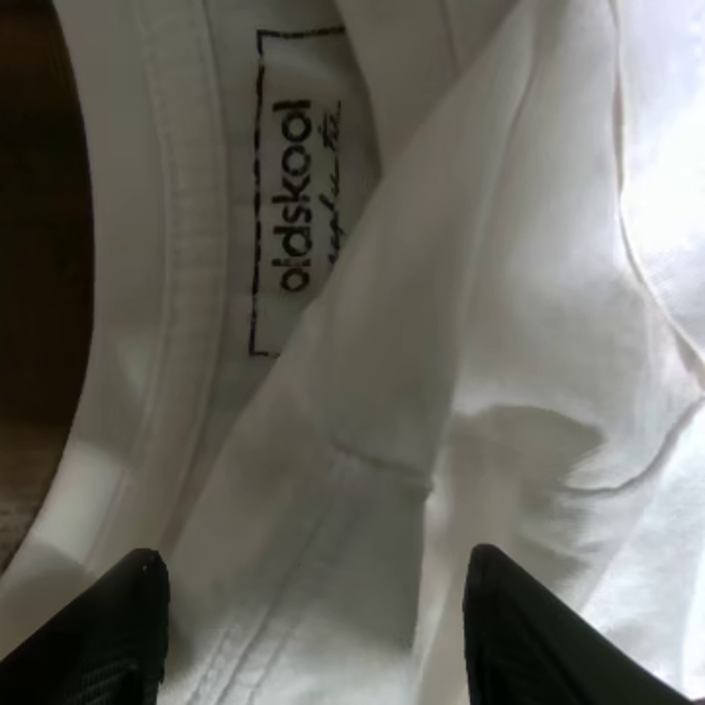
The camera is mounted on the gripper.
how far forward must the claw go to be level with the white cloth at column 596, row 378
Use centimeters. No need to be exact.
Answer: Roughly 4 centimetres.
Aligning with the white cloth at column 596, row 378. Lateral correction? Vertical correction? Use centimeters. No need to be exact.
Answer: Right 6 centimetres and up 1 centimetre.
